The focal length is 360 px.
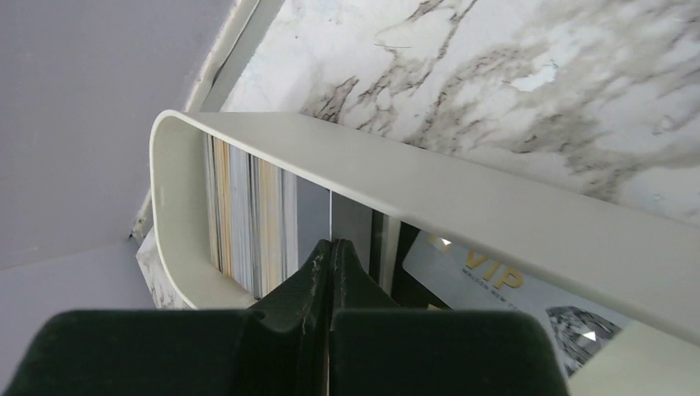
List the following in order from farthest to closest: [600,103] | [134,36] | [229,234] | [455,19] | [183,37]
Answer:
[183,37]
[134,36]
[229,234]
[455,19]
[600,103]

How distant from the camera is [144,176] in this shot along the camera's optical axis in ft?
1.310

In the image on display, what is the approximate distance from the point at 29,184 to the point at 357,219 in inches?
12.38

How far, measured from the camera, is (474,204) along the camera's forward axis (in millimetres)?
112

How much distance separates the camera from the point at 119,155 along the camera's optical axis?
33.8 cm

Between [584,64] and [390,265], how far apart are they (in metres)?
0.121

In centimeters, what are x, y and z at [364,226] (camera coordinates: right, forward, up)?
(0.5, 17.4, -1.2)

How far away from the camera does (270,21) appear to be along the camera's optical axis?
0.748 feet

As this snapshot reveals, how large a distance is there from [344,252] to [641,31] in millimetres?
121

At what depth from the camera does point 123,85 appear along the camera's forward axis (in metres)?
0.264

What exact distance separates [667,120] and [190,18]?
26.6cm

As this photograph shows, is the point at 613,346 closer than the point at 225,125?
Yes

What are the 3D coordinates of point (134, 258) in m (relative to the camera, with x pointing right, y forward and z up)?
(-0.319, 0.517, -0.082)

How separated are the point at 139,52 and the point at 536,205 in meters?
0.266

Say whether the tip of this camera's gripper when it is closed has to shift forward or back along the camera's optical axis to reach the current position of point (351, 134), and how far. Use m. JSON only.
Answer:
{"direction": "forward", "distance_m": 0.034}

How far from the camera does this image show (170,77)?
286 mm

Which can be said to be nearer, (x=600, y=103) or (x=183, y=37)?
(x=600, y=103)

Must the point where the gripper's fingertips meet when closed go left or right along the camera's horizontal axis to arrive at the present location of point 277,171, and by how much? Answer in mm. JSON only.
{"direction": "left", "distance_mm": 26}

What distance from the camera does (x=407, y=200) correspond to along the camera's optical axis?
0.108 m

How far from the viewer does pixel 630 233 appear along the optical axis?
0.105m

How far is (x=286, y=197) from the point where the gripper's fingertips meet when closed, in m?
0.032

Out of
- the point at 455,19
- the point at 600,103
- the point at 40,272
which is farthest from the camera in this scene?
the point at 40,272

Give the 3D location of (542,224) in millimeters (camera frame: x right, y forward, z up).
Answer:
(55, 103, -7)

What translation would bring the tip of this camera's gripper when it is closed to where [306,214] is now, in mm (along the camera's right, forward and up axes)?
(-13, 7, 13)

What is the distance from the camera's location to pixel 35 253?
423 millimetres

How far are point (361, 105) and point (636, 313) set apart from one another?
0.498 feet
